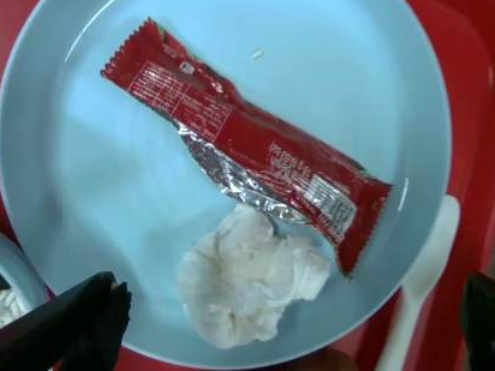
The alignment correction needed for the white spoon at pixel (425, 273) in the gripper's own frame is 68 mm to the right and 69 mm down.
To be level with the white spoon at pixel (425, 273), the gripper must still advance 82 mm.
